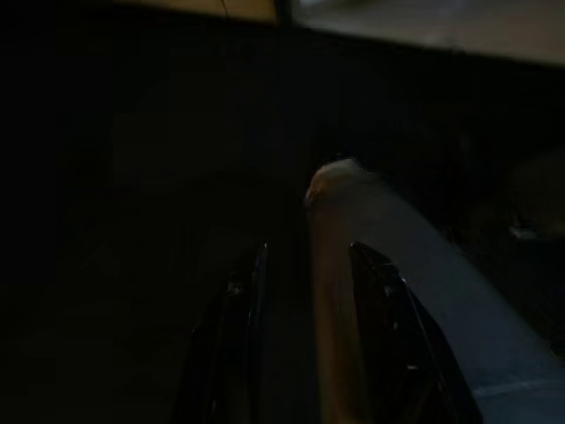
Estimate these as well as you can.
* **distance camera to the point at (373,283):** 9.0 cm.
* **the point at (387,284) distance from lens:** 8.7 cm.
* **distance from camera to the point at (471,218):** 47.9 cm.
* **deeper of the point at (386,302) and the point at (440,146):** The point at (440,146).
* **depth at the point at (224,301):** 8.1 cm.
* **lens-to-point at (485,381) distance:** 9.2 cm.
